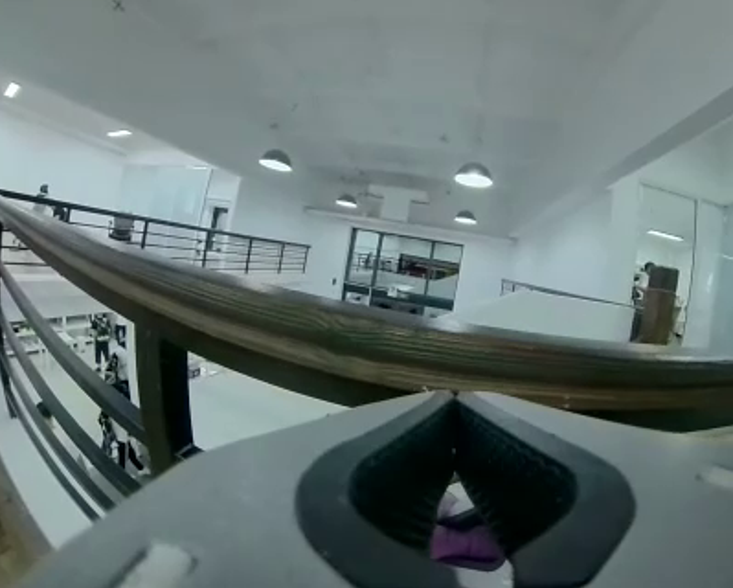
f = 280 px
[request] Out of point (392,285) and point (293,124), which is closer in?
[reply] point (293,124)
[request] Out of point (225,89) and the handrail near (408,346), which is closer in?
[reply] handrail near (408,346)
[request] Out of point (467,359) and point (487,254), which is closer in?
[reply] point (467,359)
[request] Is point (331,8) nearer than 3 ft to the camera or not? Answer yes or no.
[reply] No
